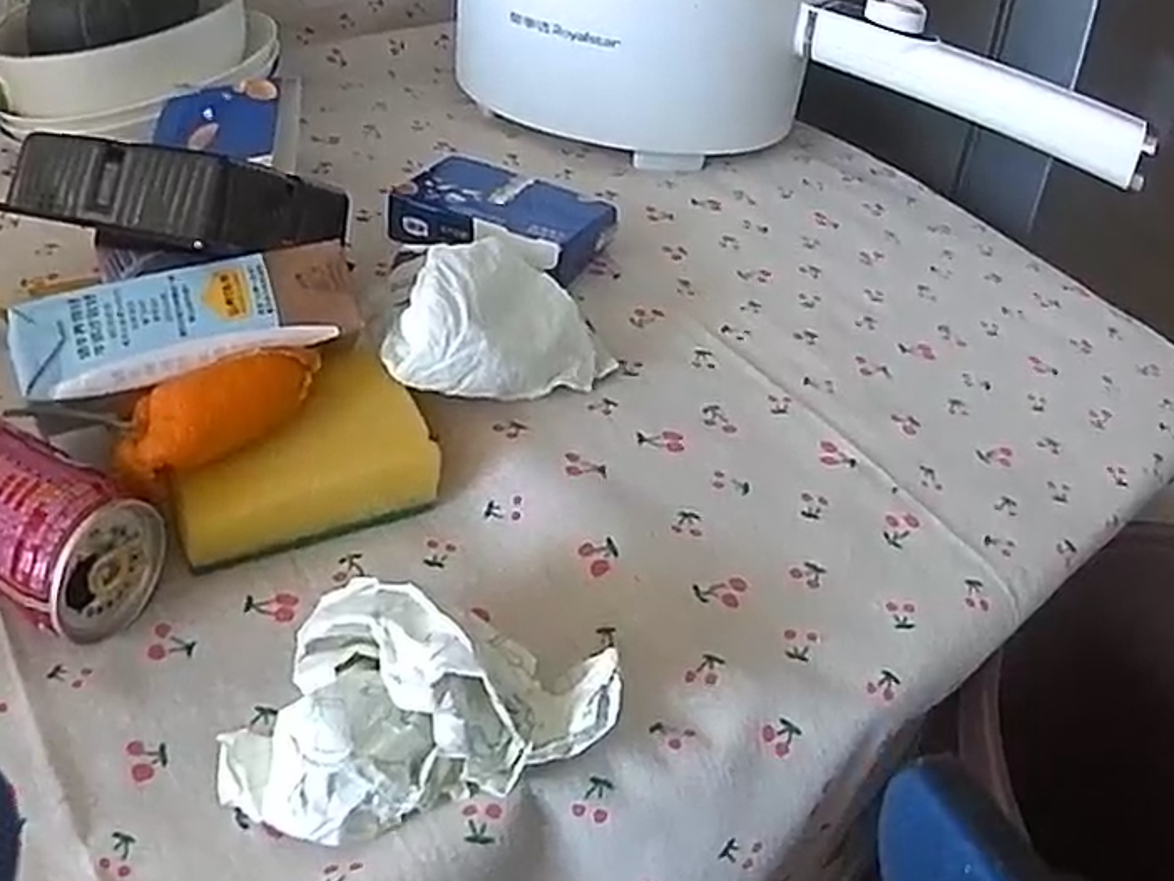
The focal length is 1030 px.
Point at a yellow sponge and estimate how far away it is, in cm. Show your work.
Location: (323, 463)
Opposite edges: (172, 488), (425, 416)
Size in the image = √((425 - 172)² + (488 - 416)²) = 263 px
Actual size ≈ 8.6 cm
Distance = focal length · actual size / size in the image = 1030 · 8.6 / 263 = 33.7 cm
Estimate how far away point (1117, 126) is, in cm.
42.9
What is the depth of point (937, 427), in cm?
38.1
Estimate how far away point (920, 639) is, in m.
0.296
